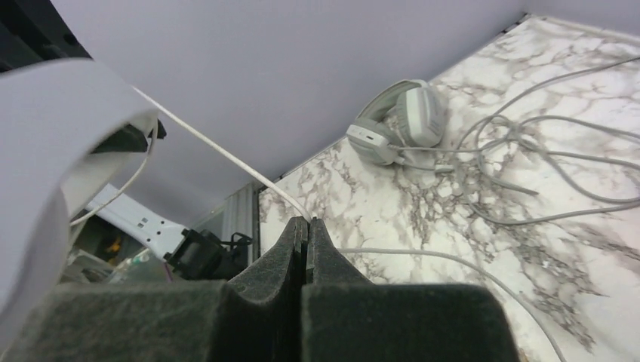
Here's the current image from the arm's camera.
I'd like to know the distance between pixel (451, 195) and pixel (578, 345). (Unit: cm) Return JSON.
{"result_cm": 23.5}
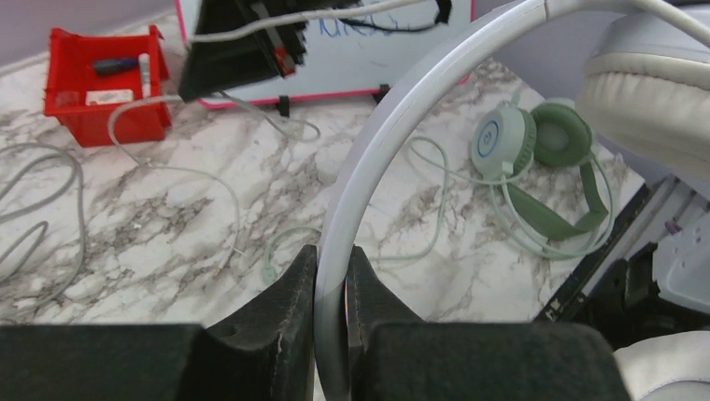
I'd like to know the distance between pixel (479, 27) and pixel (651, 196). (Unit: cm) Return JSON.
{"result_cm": 70.4}
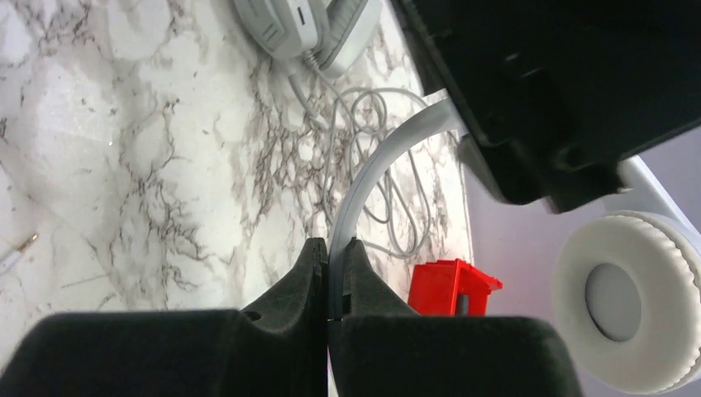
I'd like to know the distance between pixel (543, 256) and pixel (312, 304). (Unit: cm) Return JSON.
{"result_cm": 60.7}
